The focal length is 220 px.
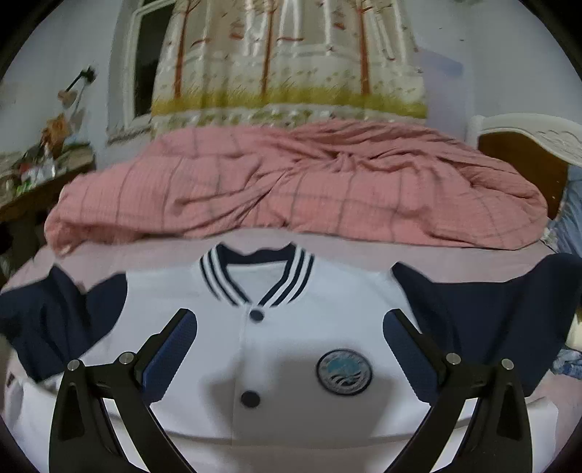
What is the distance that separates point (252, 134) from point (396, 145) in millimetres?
416

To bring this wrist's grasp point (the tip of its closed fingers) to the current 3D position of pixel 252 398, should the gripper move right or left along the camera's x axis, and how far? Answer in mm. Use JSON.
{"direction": "left", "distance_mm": 36}

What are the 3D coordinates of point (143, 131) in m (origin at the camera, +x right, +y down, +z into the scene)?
(-0.804, -0.628, 0.914)

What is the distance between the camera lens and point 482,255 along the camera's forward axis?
0.364 metres

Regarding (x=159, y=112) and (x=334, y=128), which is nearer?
(x=334, y=128)

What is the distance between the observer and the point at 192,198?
44.4 centimetres

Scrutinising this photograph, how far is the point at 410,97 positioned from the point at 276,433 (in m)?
1.220

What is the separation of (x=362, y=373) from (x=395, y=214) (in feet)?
1.057

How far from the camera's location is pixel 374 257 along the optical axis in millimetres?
375

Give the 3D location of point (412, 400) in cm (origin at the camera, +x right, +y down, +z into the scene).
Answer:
(11.8, 14.9, 15.4)

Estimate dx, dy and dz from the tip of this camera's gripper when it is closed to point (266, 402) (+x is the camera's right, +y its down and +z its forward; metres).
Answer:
(-0.023, 0.106, 0.037)

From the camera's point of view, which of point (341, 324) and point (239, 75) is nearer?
point (341, 324)

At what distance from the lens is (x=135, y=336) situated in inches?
8.53

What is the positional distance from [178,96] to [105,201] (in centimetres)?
71.7

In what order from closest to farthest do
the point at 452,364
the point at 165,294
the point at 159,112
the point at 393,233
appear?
the point at 452,364, the point at 165,294, the point at 393,233, the point at 159,112

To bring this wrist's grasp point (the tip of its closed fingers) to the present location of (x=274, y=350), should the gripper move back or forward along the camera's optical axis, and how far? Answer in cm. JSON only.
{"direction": "forward", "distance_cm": 9.2}

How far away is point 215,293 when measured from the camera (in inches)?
11.74

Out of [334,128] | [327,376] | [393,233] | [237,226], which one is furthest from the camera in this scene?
[334,128]

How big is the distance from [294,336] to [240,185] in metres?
0.367

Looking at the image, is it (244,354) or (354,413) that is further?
(244,354)

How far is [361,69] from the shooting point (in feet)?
2.523

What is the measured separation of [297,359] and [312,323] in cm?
5.6

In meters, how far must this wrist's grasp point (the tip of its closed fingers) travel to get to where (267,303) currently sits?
0.164

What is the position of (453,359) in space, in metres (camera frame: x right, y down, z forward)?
(0.061, 0.042, 0.059)

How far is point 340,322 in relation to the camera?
0.259m

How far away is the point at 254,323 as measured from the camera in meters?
0.256

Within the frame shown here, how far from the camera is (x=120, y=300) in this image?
26.6cm
